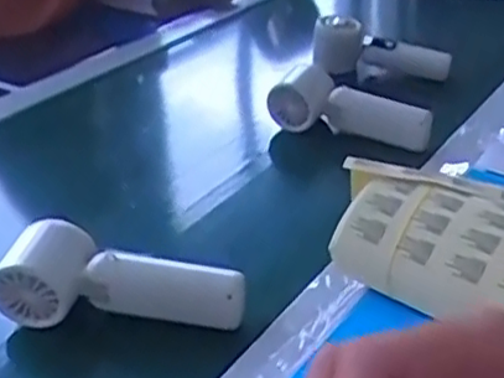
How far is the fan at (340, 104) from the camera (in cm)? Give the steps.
Edge pixels: (268, 93), (432, 120)
Physical size ≈ 16.0 cm
Size in the image = √((432 - 268)² + (120 - 93)²) = 166 px
Focal length ≈ 750 px
Distance = focal length · physical size / size in the image = 750 · 16.0 / 166 = 72.3 cm
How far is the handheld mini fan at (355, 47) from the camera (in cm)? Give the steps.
Edge pixels: (313, 47), (451, 56)
Physical size ≈ 16.0 cm
Size in the image = √((451 - 313)² + (56 - 47)²) = 138 px
Distance = focal length · physical size / size in the image = 750 · 16.0 / 138 = 87.0 cm
